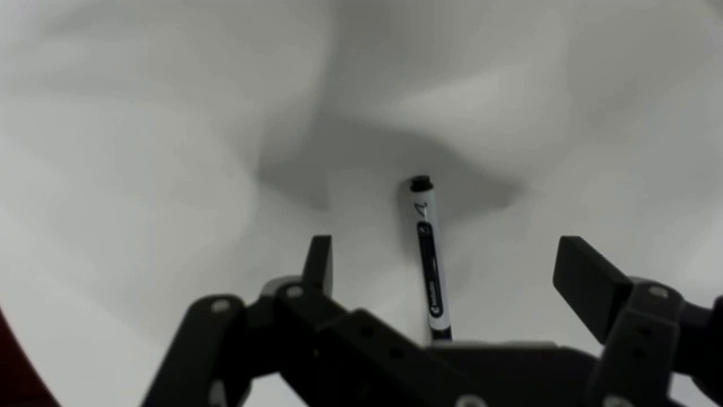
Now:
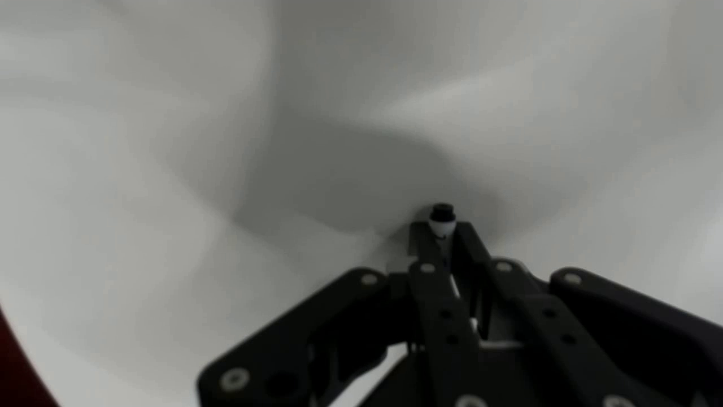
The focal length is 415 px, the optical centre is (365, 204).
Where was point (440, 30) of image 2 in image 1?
[362, 53]
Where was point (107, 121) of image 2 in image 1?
[78, 123]
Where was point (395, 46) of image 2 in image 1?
[323, 66]
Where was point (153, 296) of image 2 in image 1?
[117, 276]
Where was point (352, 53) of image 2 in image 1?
[286, 71]
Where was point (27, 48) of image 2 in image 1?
[13, 61]
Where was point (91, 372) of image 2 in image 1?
[64, 342]
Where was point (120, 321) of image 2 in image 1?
[89, 297]
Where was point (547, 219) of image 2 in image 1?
[465, 221]
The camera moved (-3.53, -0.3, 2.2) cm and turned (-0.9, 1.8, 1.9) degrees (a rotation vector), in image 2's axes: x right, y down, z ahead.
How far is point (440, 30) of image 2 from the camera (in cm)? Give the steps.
In image 1: (362, 53)
Lens distortion: small
Without the rotation = (362, 53) rotated by (0.9, -1.8, -1.9) degrees = (344, 46)
Parallax in x = 344 - 440 = -96 px
Pixels from centre = 344 - 365 = -21 px
Depth = (focal length * move right - pixels from centre * move ahead) / parallax = (415 * (-3.53) - (-21) * 2.2) / (-96) = (-1464.95 - (-46.2)) / (-96) = -1418.75 / (-96) = 14.8 cm
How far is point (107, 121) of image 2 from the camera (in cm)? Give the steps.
In image 1: (78, 123)
Lens distortion: small
Without the rotation = (78, 123) rotated by (0.9, -1.8, -1.9) degrees = (55, 124)
Parallax in x = 55 - 107 = -52 px
Pixels from centre = 55 - 365 = -310 px
Depth = (focal length * move right - pixels from centre * move ahead) / parallax = (415 * (-3.53) - (-310) * 2.2) / (-52) = (-1464.95 - (-682)) / (-52) = -782.95 / (-52) = 15.1 cm
